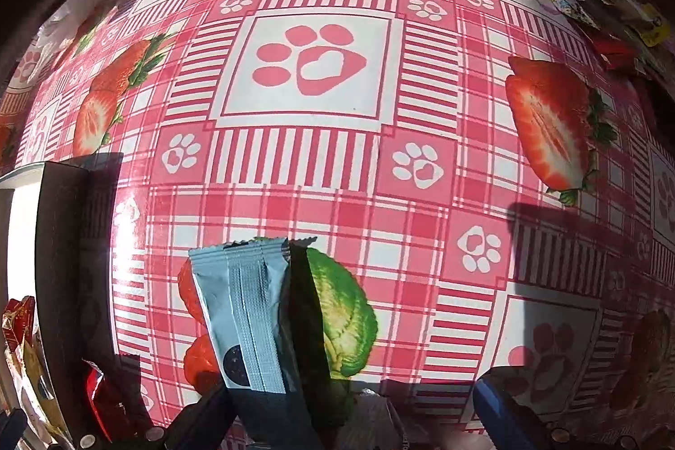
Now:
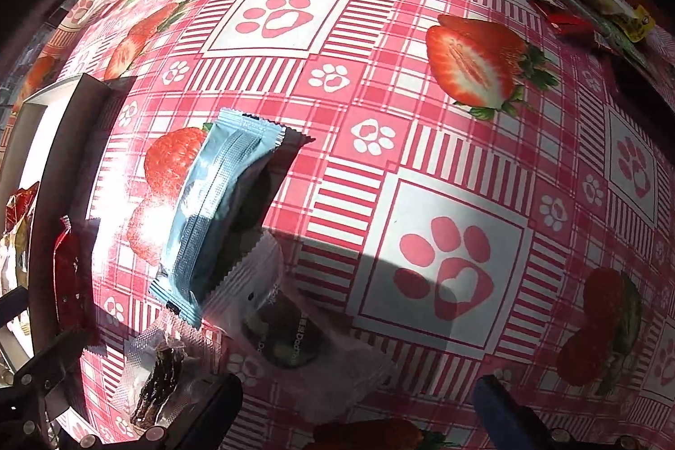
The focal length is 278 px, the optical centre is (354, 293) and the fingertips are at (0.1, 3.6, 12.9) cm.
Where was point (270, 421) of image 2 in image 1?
out of view
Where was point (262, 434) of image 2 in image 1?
out of view
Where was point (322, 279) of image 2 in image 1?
[442, 402]
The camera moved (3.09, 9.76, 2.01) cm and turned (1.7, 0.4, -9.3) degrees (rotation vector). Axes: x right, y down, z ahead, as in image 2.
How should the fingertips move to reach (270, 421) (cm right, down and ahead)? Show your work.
Match in image 1: out of view, so can't triangulate
Estimated depth ≈ 13.9 cm
Right of the camera ≈ -4.7 cm
Down from the camera ≈ 7.2 cm
From the fingertips = (right, down, depth) - fingertips = (-4.7, 7.2, 13.9) - (0.1, 3.6, 12.9) = (-4.8, 3.6, 1.0) cm
Between the fingers? no
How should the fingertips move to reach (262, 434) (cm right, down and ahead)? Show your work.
Match in image 1: out of view, so can't triangulate
Estimated depth ≈ 14.1 cm
Right of the camera ≈ -5.4 cm
Down from the camera ≈ 8.2 cm
From the fingertips = (right, down, depth) - fingertips = (-5.4, 8.2, 14.1) - (0.1, 3.6, 12.9) = (-5.5, 4.6, 1.2) cm
Between the fingers? no
